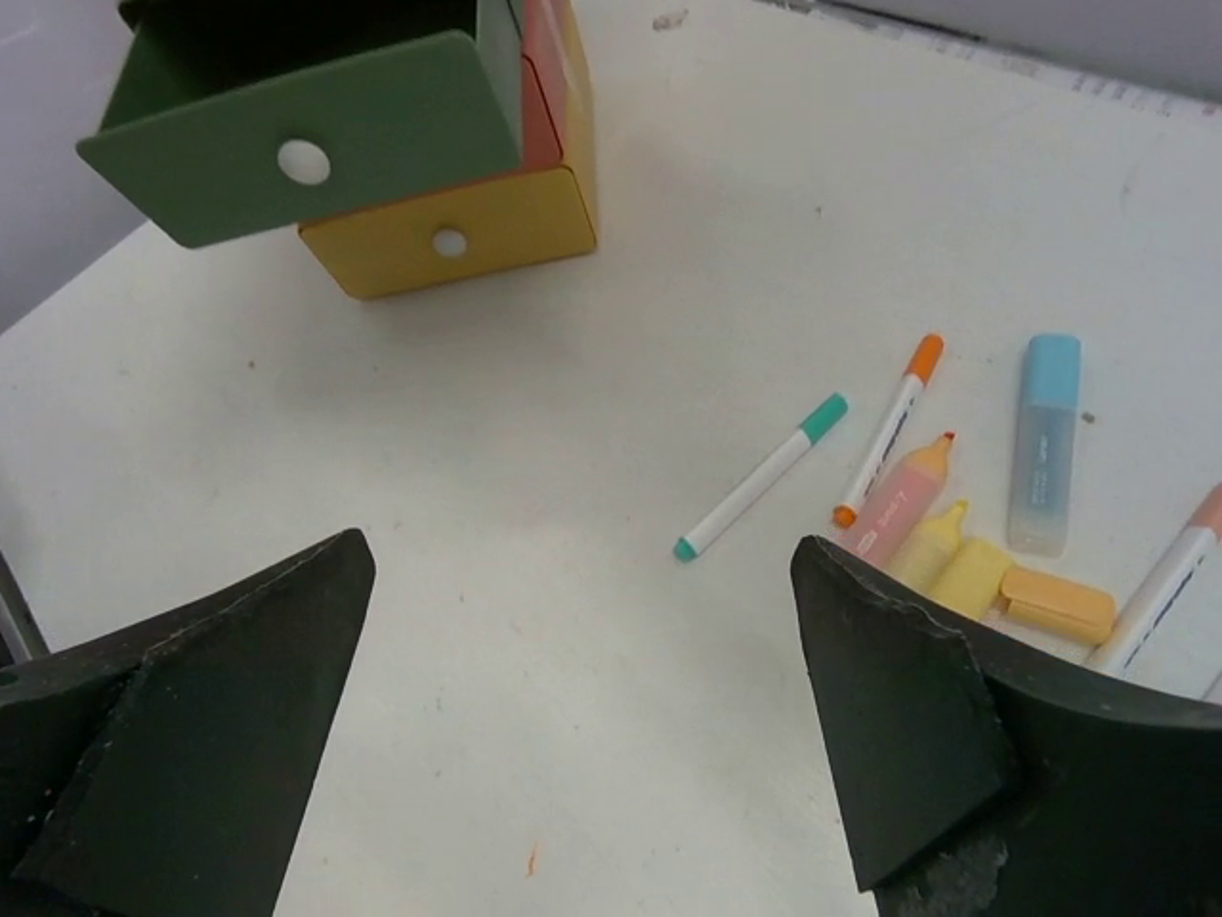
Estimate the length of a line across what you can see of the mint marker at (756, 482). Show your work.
Real size: about 12.3 cm
Endpoints: (678, 558), (843, 400)
Size in the image = sqrt((843 - 678)^2 + (558 - 400)^2) = 228 px
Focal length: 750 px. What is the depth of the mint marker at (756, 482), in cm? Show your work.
Depth = focal length * real size / size in the image = 750 * 12.3 / 228 = 40.5 cm
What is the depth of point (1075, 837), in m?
0.06
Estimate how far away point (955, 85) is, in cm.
50.7
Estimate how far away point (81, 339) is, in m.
0.61
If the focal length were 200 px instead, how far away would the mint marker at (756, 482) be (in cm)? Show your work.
Depth = focal length * real size / size in the image = 200 * 12.3 / 228 = 10.8 cm
